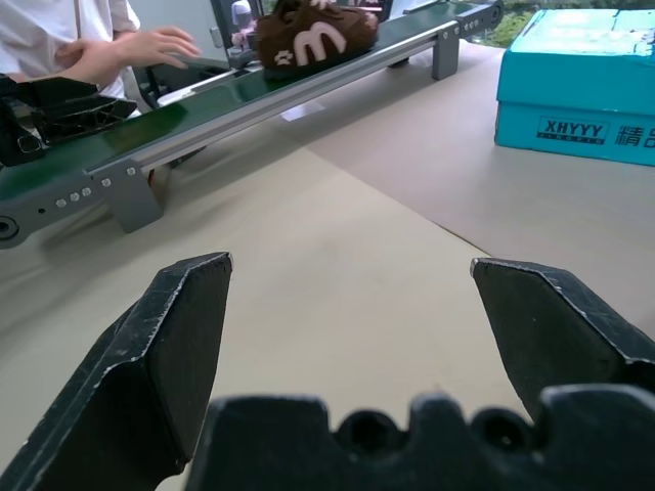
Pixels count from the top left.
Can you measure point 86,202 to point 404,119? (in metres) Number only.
0.367

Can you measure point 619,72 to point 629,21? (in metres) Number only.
0.105

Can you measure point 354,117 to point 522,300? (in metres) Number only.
0.490

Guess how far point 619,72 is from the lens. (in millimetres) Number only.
326

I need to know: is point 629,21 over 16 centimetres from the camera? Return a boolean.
true

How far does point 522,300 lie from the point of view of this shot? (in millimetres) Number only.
81

